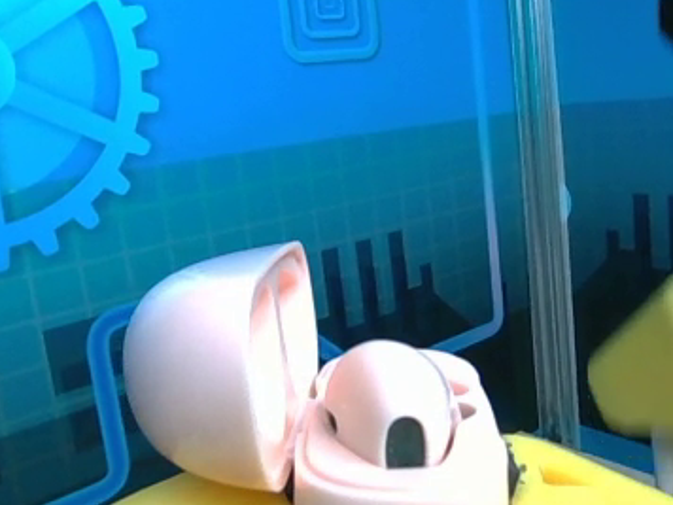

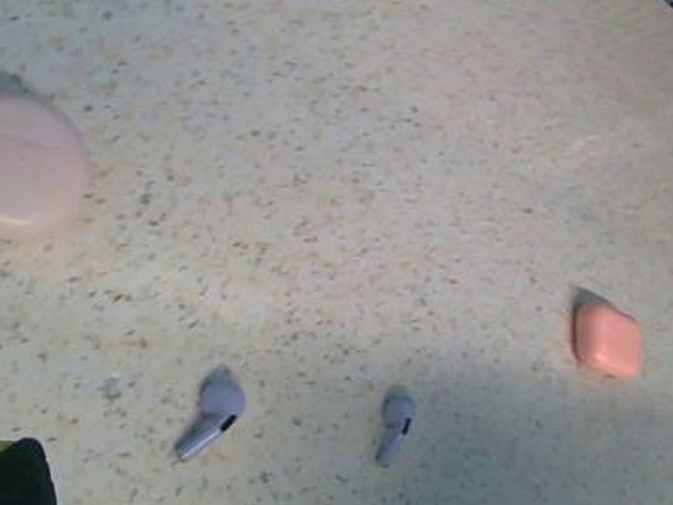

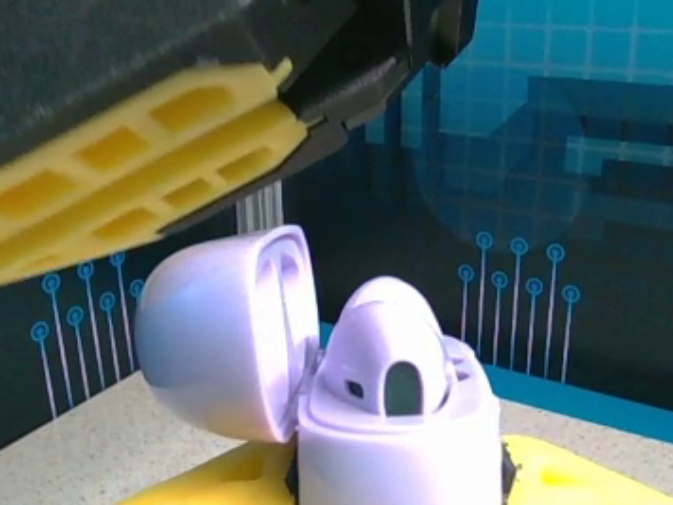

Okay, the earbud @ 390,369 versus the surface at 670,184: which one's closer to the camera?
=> the earbud @ 390,369
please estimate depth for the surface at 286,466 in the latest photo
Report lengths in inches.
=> 3.2 inches
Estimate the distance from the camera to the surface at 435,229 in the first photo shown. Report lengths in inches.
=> 32.1 inches
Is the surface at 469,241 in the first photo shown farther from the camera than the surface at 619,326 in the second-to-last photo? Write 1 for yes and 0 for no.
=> 1
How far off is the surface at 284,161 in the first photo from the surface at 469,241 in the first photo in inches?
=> 10.5 inches
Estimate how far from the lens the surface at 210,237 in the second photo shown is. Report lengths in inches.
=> 11.9 inches
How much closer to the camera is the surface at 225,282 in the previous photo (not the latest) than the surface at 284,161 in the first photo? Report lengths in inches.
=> 15.4 inches
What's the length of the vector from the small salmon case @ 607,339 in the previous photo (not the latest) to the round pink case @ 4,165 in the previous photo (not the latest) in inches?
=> 14.0 inches
